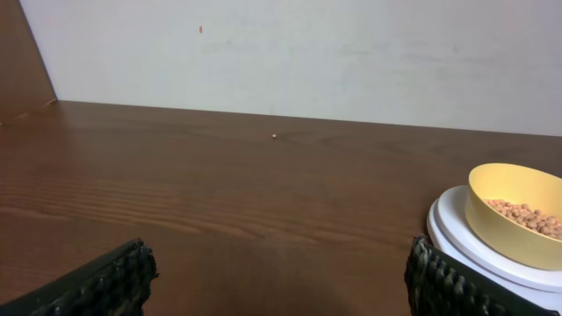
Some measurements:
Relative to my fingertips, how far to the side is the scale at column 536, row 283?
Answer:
From here, 21.9 centimetres right.
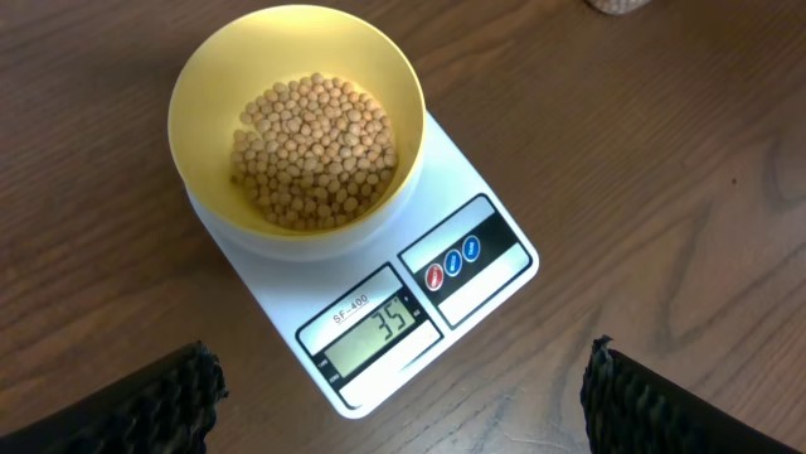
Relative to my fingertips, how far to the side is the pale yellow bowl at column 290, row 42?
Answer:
From here, 6.1 centimetres left.
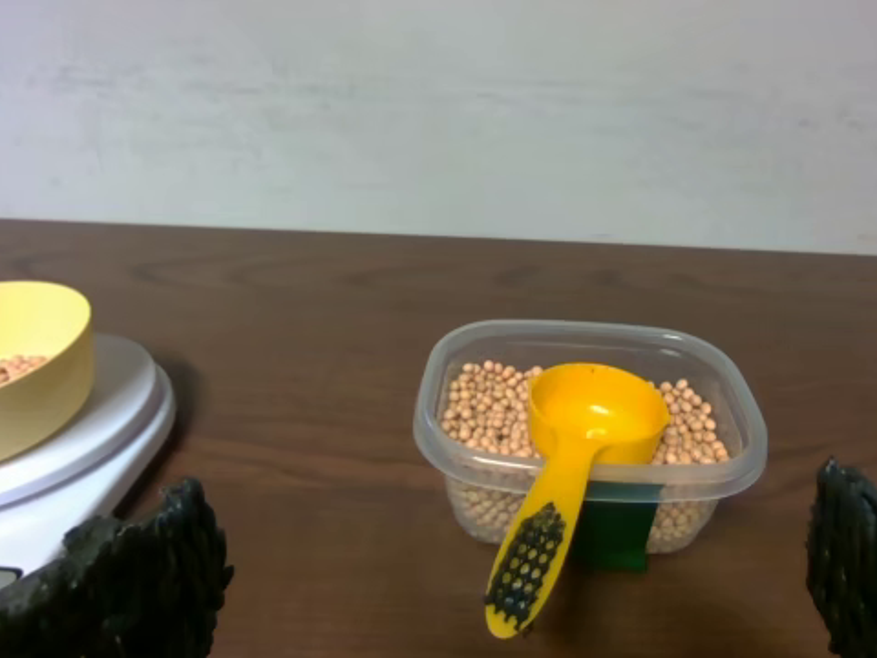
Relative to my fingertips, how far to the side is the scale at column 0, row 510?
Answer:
From here, 23.1 centimetres left.
